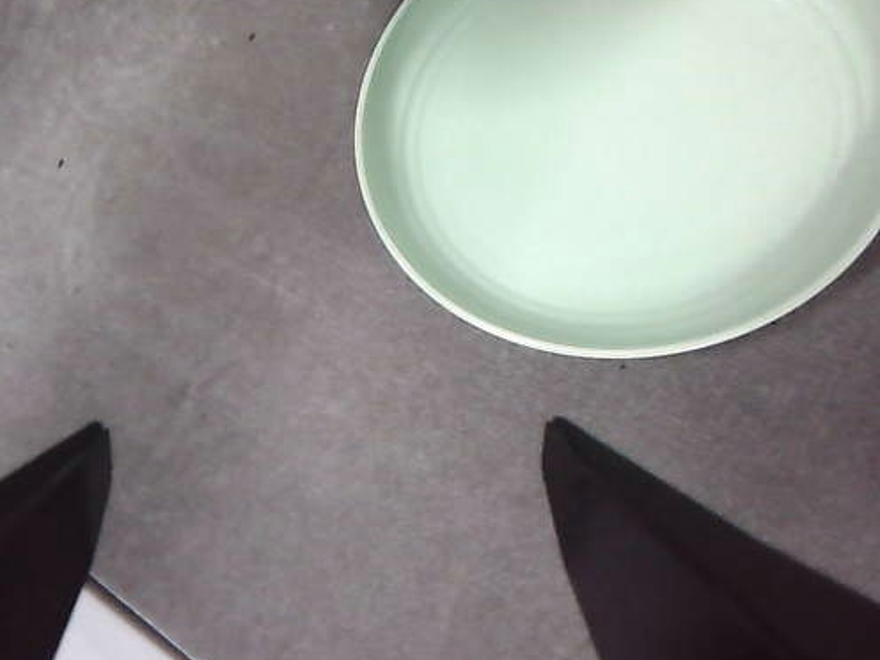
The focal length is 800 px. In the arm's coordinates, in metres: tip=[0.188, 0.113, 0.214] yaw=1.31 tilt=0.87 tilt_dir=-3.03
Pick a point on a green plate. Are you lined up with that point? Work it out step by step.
Green plate: at (618, 123)
Spot straight below the gripper: (538, 547)
Offset right in the image: about 0.049 m
Offset up in the image: about 0.160 m
Image right, in the arm's axes = (cos(yaw), sin(yaw)) = (cos(1.31), sin(1.31)) = (0.258, 0.966)
Image up, in the arm's axes = (-sin(yaw), cos(yaw)) = (-0.966, 0.258)
Move = offset right * image right + offset up * image up = 0.049 * (0.258, 0.966) + 0.160 * (-0.966, 0.258) = (-0.142, 0.089) m
Target = tip + move = (0.188, 0.113) + (-0.142, 0.089) = (0.046, 0.202) m
Distance to move = sqrt((-0.142)^2 + 0.089^2) = 0.168 m
Lined up (within 0.02 m)? 0.168 >= 0.02, so no
